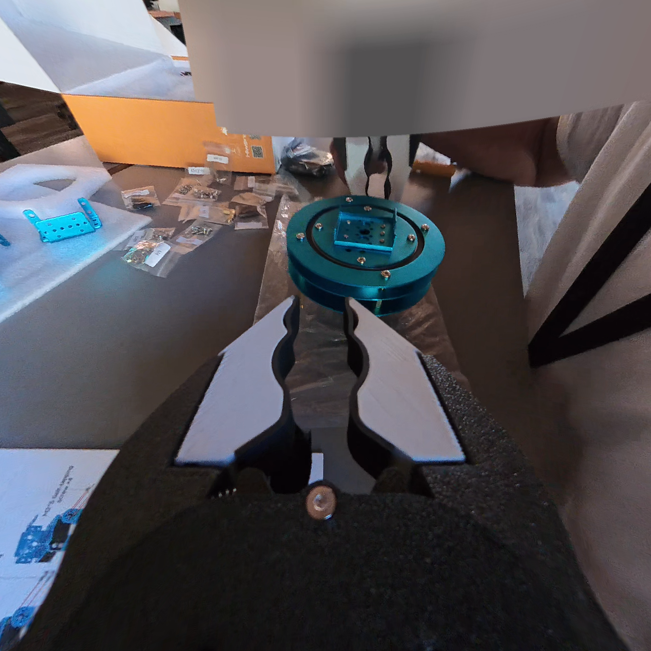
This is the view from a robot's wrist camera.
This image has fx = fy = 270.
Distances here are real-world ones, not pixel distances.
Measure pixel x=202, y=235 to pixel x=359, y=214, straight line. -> 7.9 in
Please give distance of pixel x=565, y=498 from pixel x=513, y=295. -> 7.2 in
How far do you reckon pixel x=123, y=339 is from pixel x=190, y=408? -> 8.0 in
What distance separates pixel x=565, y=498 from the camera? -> 6.9 in
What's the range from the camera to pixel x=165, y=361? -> 8.6 in
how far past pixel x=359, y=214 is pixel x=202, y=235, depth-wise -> 4.1 in
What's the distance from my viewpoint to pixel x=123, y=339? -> 9.0 in
